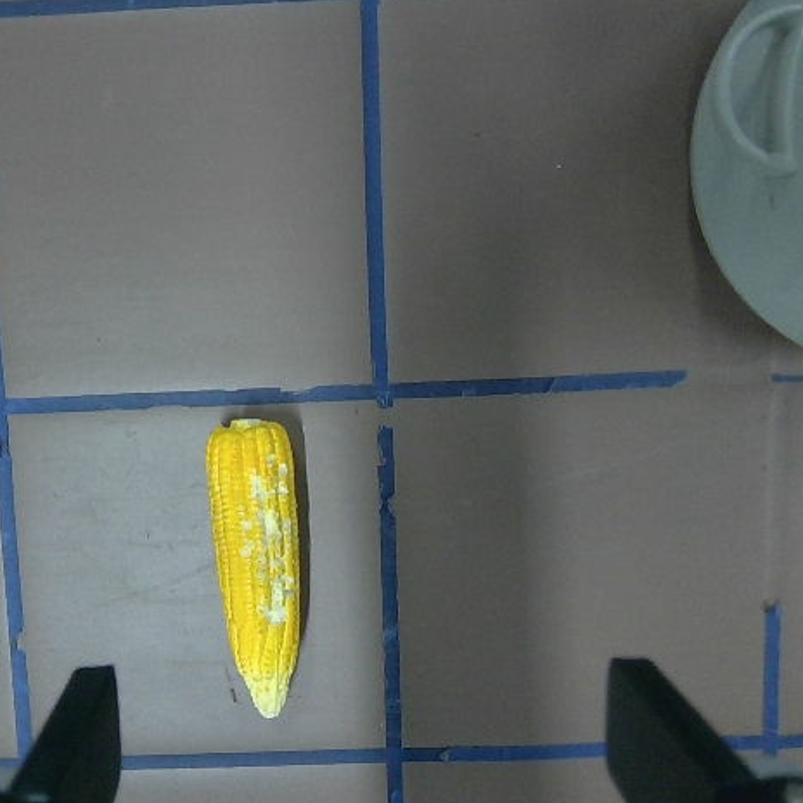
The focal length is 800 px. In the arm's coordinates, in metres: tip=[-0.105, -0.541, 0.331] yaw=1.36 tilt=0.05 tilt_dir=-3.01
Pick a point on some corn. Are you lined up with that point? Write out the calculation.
Corn: at (251, 499)
Where the gripper would land: (327, 449)
Offset right in the picture ≈ -0.044 m
Offset up in the picture ≈ -0.022 m
Picture right, in the arm's axes = (cos(yaw), sin(yaw)) = (cos(1.36), sin(1.36)) = (0.209, 0.978)
Picture up, in the arm's axes = (-sin(yaw), cos(yaw)) = (-0.978, 0.209)
Move = offset right × picture right + offset up × picture up = -0.044 × (0.209, 0.978) + (-0.022) × (-0.978, 0.209) = (0.012, -0.048) m
New position = tip + move = (-0.105, -0.541) + (0.012, -0.048) = (-0.093, -0.589) m
Distance to move = √(0.012² + (-0.048)²) = 0.049 m
Lined up (within 0.02 m)? 0.049 ≥ 0.02, so no
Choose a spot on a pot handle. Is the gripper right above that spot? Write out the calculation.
Pot handle: at (791, 18)
Where the gripper would land: (327, 449)
Offset right in the picture ≈ 0.208 m
Offset up in the picture ≈ 0.207 m
Picture right, in the arm's axes = (cos(yaw), sin(yaw)) = (cos(1.36), sin(1.36)) = (0.209, 0.978)
Picture up, in the arm's axes = (-sin(yaw), cos(yaw)) = (-0.978, 0.209)
Move = offset right × picture right + offset up × picture up = 0.208 × (0.209, 0.978) + 0.207 × (-0.978, 0.209) = (-0.159, 0.247) m
New position = tip + move = (-0.105, -0.541) + (-0.159, 0.247) = (-0.264, -0.294) m
Distance to move = √((-0.159)² + 0.247²) = 0.294 m
Lined up (within 0.02 m)? 0.294 ≥ 0.02, so no
